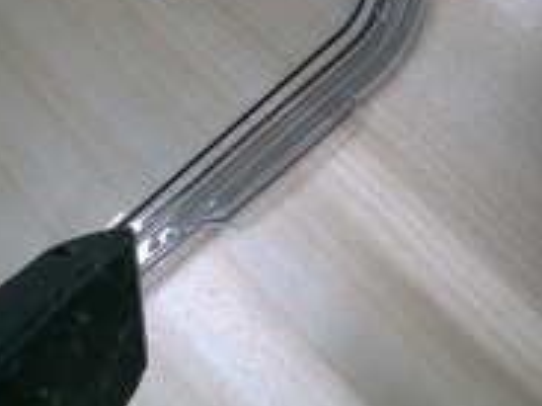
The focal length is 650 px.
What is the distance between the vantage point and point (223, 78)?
0.525 ft

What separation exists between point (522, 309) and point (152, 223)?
0.286 feet

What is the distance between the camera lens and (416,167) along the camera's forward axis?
0.138 metres

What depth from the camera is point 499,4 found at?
0.138m

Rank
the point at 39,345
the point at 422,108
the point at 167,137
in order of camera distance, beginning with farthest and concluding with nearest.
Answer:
the point at 167,137, the point at 422,108, the point at 39,345

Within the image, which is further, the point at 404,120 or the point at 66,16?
the point at 66,16

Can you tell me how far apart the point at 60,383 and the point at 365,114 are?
0.303 feet

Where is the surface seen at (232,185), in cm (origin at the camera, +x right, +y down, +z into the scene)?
(-0.8, -0.4, 15.3)

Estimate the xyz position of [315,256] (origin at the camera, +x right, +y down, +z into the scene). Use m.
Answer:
(0.010, 0.012, 0.142)

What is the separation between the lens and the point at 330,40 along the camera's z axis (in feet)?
0.496

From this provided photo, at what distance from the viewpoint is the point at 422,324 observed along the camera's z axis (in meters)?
0.130

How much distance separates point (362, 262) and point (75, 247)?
67mm

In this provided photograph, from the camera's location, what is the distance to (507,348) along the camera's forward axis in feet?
0.403

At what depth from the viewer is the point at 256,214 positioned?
149mm

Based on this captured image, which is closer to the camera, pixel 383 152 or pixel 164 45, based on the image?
pixel 383 152

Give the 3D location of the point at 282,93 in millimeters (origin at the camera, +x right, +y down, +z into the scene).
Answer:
(3, -26, 153)

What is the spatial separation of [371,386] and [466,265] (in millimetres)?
32

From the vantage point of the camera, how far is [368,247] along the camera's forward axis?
13.8 centimetres

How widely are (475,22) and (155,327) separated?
3.96 inches

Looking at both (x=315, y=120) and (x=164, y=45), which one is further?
(x=164, y=45)

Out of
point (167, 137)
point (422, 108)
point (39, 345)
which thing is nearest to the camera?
point (39, 345)

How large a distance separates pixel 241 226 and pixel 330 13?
0.179 ft

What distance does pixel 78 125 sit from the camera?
173mm
